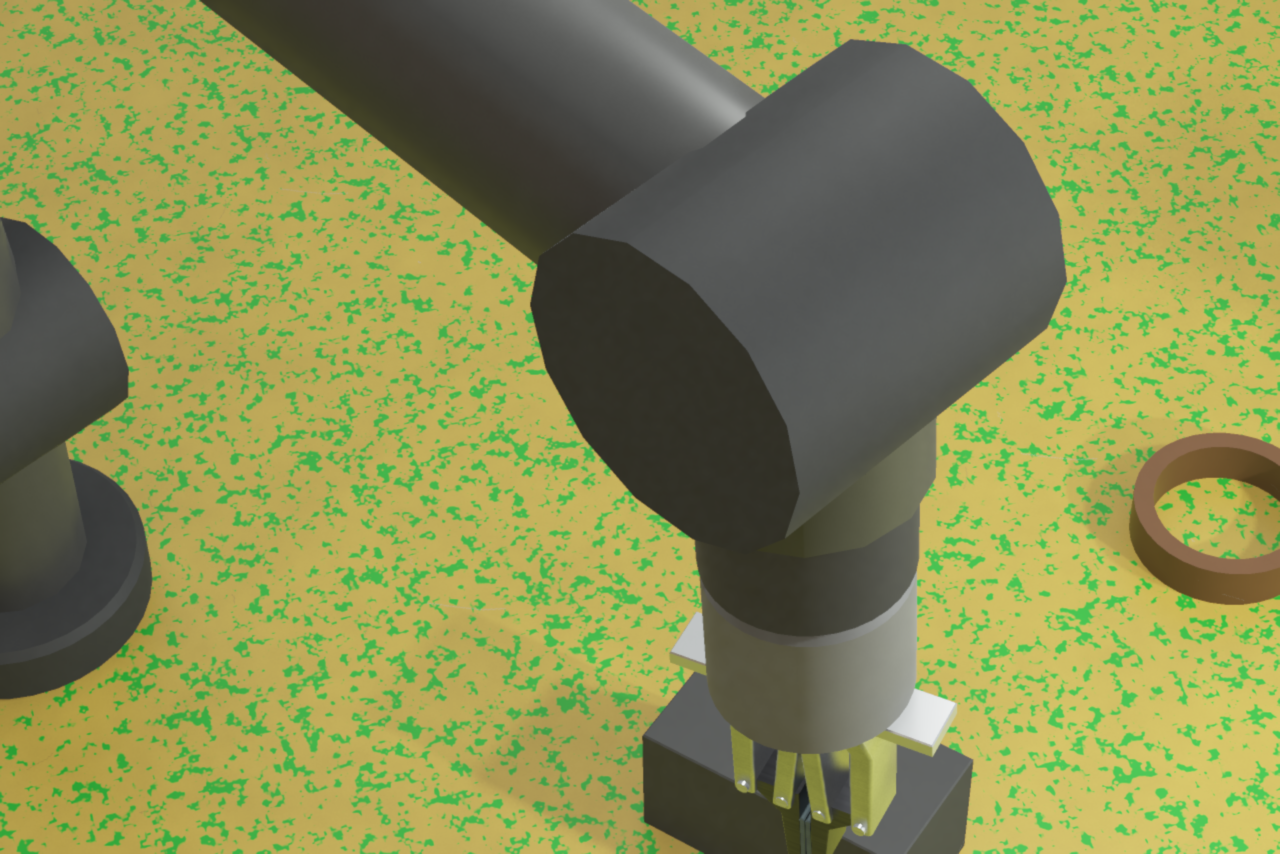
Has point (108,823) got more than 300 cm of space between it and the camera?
No.
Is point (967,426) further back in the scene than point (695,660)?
Yes.
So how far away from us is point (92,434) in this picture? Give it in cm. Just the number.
168
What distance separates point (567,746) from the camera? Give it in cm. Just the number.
154
